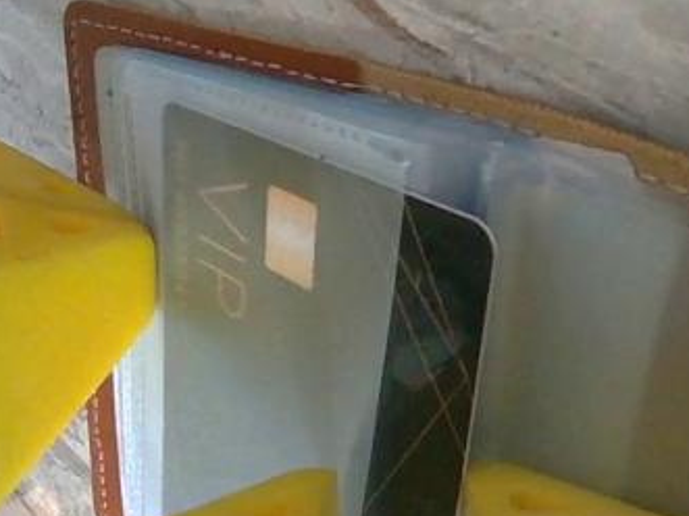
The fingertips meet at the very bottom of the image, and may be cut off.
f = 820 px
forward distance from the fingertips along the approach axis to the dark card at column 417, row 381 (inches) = 0.2
